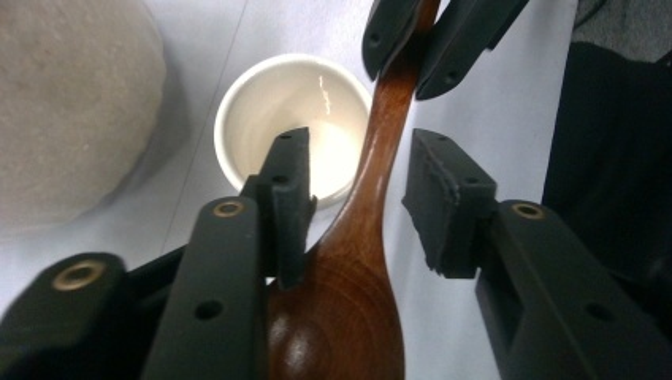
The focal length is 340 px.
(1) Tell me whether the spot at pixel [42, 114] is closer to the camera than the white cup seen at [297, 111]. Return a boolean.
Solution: true
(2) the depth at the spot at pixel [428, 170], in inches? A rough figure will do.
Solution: 3 in
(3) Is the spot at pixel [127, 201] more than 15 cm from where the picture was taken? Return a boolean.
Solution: true
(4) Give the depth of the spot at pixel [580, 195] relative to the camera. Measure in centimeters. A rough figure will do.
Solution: 29 cm
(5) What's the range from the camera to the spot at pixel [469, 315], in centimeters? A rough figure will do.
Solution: 19 cm
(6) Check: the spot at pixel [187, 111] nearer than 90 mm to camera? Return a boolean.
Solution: false
